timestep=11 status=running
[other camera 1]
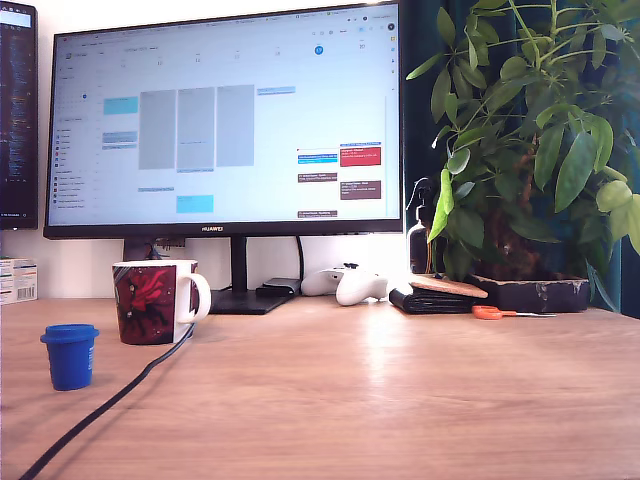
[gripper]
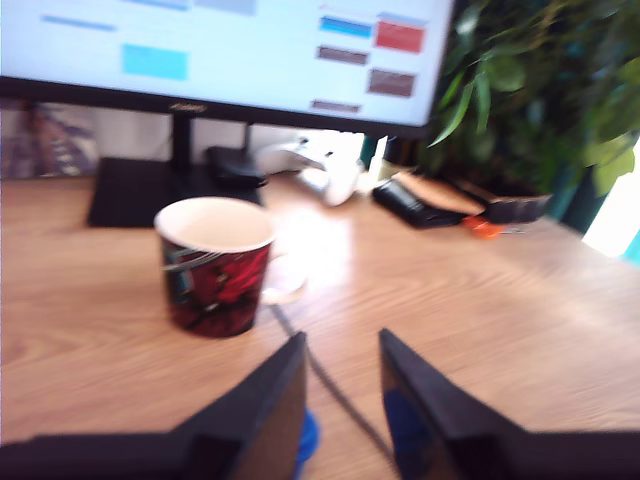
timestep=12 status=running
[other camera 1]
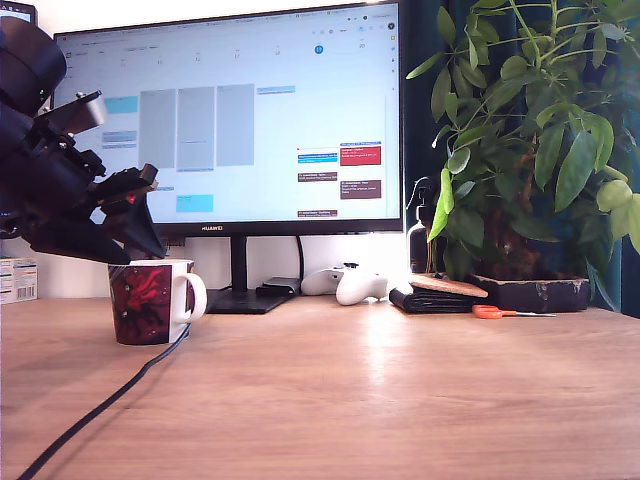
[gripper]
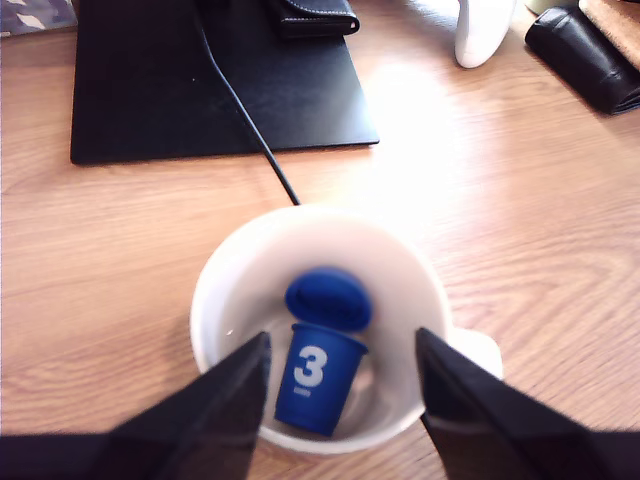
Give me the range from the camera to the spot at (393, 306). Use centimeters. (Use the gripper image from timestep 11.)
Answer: Roughly 40.3 centimeters
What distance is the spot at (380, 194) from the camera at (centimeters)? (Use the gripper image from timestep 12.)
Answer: Roughly 27.3 centimeters
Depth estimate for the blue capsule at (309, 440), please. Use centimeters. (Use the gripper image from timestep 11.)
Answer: Roughly 21.6 centimeters
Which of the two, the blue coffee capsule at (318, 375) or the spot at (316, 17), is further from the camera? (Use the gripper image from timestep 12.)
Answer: The spot at (316, 17)
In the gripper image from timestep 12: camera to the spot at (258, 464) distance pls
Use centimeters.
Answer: Roughly 18.6 centimeters
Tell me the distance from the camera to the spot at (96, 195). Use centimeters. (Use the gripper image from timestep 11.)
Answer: Roughly 47.2 centimeters
